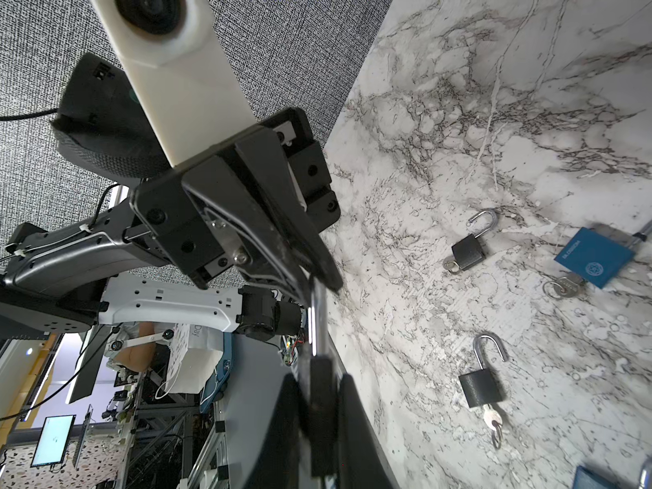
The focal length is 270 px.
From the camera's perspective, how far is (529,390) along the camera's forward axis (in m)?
0.253

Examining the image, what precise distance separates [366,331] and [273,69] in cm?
57.3

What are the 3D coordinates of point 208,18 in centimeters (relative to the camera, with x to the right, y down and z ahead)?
(-4.5, -8.1, 10.1)

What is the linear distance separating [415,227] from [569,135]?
18.7cm

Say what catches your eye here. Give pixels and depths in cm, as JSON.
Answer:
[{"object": "key", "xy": [493, 419], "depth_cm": 26.9}, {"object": "small black padlock", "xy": [321, 406], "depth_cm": 7.7}]

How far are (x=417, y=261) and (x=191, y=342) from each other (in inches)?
30.00

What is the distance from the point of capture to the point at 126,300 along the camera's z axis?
386mm

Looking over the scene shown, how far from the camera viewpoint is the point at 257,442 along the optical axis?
626 mm

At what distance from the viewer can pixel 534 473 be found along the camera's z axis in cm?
24.0

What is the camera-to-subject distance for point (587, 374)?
0.741 ft

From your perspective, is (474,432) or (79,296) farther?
(79,296)

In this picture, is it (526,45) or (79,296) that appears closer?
(526,45)

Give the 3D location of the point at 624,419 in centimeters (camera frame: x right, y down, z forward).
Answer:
(21.8, 12.0, 20.6)

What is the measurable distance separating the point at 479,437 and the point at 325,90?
2.305ft

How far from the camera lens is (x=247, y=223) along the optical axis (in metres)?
0.101

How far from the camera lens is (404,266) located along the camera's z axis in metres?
0.397

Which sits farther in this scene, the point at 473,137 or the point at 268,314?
the point at 268,314

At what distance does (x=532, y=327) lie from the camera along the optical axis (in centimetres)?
26.1
